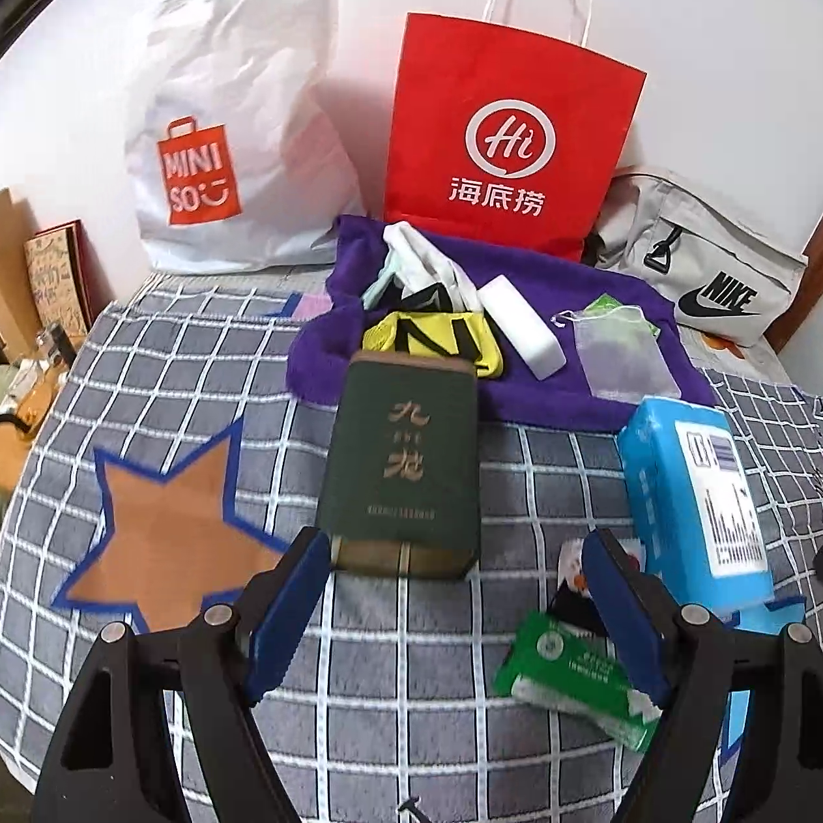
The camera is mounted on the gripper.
Pretend the robot grabs the grey Nike pouch @ column 711, row 263 and brings it to the purple towel @ column 582, row 407. Does the gripper carry it left or right in the frame?
[a] right [b] left
b
right or left: where does the dark green box @ column 404, row 472 have to go to get to the grey Nike pouch @ column 711, row 263?
[a] left [b] right
b
In the image, does the dark green box @ column 404, row 472 appear up or down from the white foam block @ column 522, row 322?
[a] down [b] up
a
What horizontal direction, left or right, takes the grey Nike pouch @ column 711, row 263 to the white Miniso bag @ column 229, row 152 in this picture?
[a] right [b] left
b
In relation to the yellow-and-black cloth @ column 437, row 341, is the grey Nike pouch @ column 711, row 263 right or left in the image?
[a] left [b] right
b
